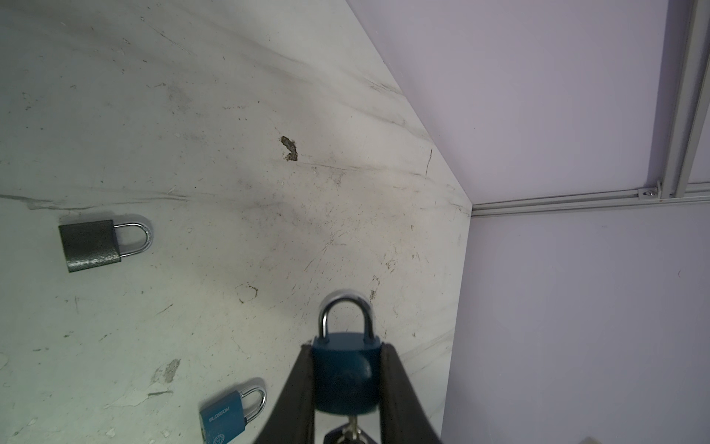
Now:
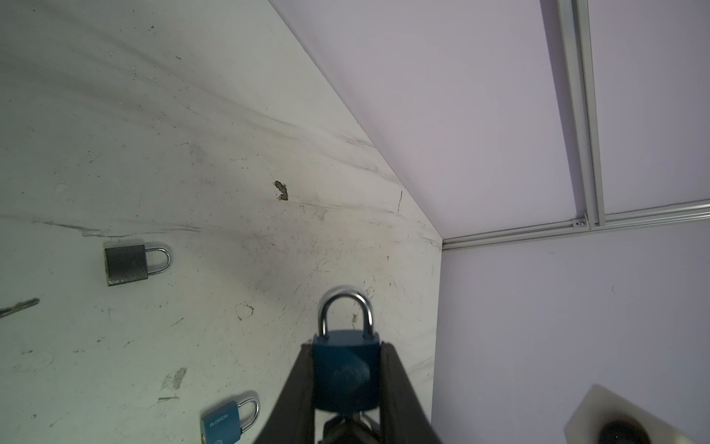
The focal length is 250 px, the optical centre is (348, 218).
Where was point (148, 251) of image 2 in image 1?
[118, 227]
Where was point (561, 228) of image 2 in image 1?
[622, 199]
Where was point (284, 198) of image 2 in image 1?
[293, 158]
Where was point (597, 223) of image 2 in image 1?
[673, 194]
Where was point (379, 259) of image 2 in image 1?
[402, 228]
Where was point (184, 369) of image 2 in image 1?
[177, 360]
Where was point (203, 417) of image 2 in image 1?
[202, 411]
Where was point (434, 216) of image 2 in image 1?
[466, 179]
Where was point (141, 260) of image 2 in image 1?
[109, 239]
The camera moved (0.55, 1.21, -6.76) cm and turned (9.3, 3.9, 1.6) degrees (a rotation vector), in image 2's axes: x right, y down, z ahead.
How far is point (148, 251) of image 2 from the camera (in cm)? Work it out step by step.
In image 1: (118, 227)
Lens distortion: small
Corrected for the turn = (118, 227) rotated by (-9.3, -3.9, -1.6) degrees = (80, 278)
Disparity in x = 80 - 148 = -68 px
Pixels from centre = 80 - 348 = -268 px
Depth = (focal length * move right - pixels from centre * move ahead) / disparity = (250 * 0.55 - (-268) * (-6.76)) / (-68) = (137.5 - 1811.68) / (-68) = -1674.18 / (-68) = 24.6 cm
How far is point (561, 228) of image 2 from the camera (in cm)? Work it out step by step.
In image 1: (622, 199)
Lens distortion: small
Corrected for the turn = (622, 199) rotated by (-9.3, -3.9, -1.6) degrees = (587, 233)
Disparity in x = 587 - 561 = 26 px
Pixels from centre = 587 - 348 = 239 px
Depth = (focal length * move right - pixels from centre * move ahead) / disparity = (250 * 0.55 - 239 * (-6.76)) / 26 = (137.5 - (-1615.64)) / 26 = 1753.14 / 26 = 67.4 cm
